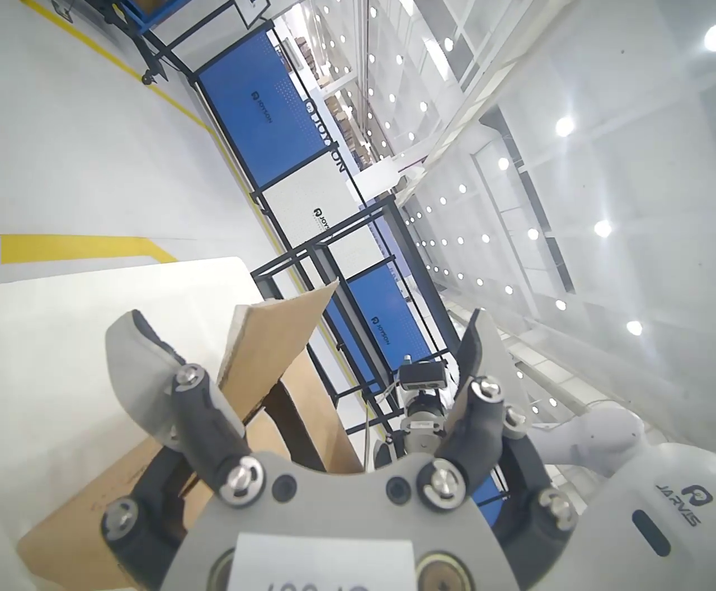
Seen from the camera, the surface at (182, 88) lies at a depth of 2577 millimetres.
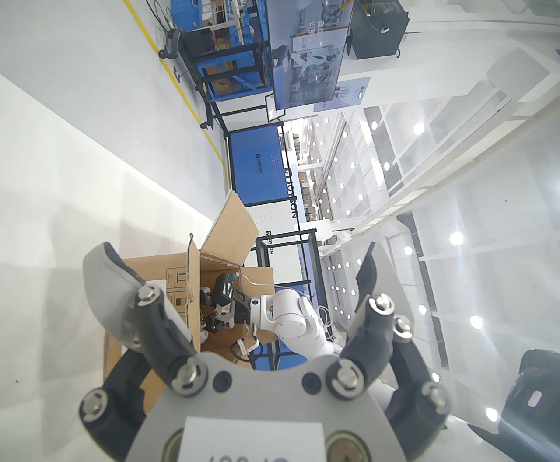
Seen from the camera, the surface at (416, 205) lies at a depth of 4936 millimetres.
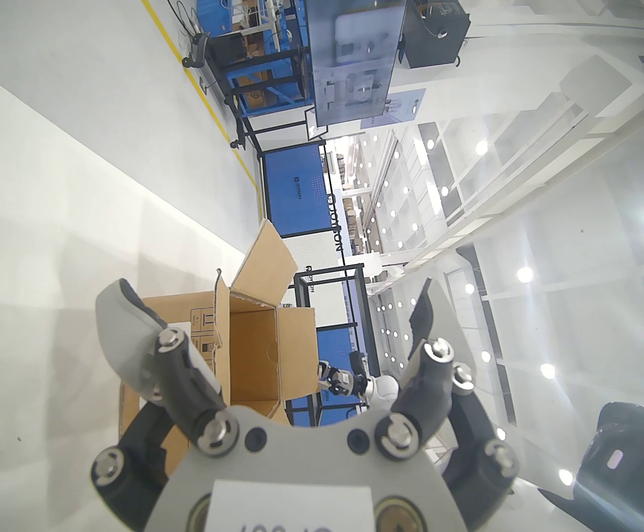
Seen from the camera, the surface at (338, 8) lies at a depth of 1805 millimetres.
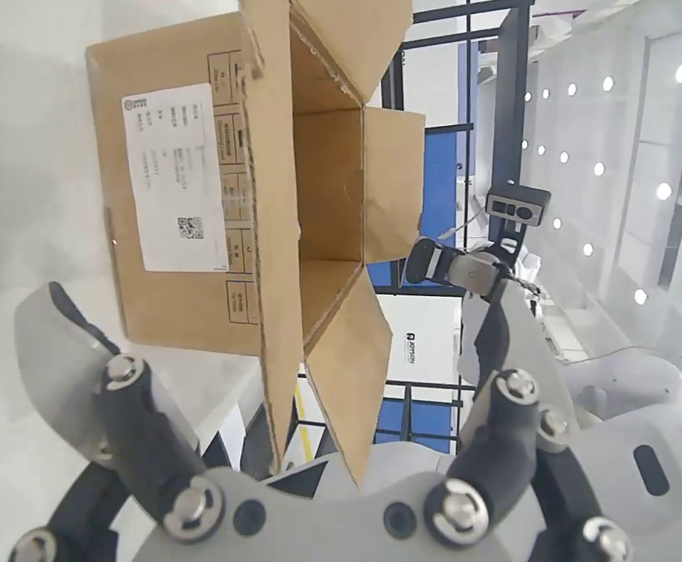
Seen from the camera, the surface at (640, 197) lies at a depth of 4815 millimetres.
